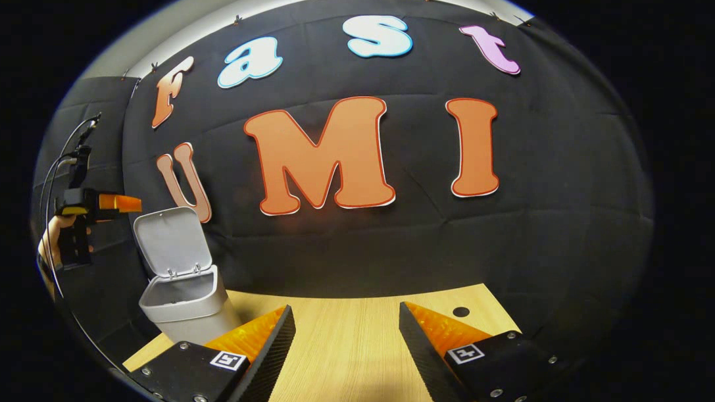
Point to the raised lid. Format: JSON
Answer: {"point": [170, 241]}
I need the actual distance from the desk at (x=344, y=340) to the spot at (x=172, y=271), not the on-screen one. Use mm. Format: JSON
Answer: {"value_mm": 560}
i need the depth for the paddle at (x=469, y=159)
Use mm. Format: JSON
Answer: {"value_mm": null}
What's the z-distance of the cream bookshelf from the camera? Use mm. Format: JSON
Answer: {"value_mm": null}
